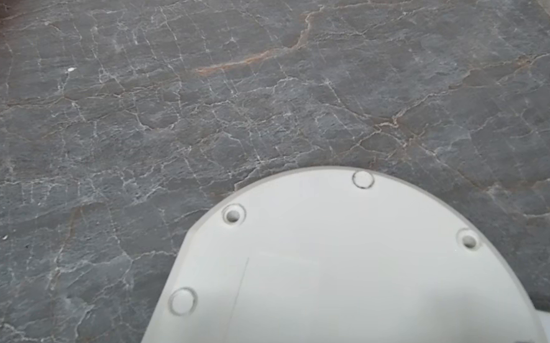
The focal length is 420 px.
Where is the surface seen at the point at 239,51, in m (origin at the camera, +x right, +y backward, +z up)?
(-0.024, -0.298, 0.082)

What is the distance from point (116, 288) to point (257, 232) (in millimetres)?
83

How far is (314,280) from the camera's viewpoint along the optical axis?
140 mm

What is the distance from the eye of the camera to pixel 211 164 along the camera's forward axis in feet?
0.780

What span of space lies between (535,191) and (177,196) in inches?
7.70

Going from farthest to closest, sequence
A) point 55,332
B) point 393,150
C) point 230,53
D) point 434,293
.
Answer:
1. point 230,53
2. point 393,150
3. point 55,332
4. point 434,293

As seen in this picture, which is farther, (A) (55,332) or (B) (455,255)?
(A) (55,332)

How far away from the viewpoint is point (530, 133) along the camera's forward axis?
0.248m

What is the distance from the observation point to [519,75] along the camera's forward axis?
11.10 inches

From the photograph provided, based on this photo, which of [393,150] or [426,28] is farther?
[426,28]

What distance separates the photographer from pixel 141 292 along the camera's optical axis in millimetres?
197

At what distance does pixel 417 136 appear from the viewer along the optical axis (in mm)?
247

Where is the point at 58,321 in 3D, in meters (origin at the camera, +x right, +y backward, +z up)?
(-0.089, -0.191, -0.057)

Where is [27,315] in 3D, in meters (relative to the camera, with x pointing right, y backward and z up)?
(-0.102, -0.193, -0.055)

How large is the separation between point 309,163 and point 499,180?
10.9 cm

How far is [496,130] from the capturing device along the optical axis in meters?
0.249

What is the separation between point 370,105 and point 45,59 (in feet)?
0.711

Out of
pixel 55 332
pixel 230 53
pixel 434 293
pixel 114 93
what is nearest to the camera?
pixel 434 293

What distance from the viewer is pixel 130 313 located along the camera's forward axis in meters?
0.191

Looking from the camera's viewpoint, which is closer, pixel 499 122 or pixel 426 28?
pixel 499 122

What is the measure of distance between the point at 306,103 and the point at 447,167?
94mm

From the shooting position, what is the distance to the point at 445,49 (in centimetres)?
29.9

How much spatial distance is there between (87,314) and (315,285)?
4.25 inches
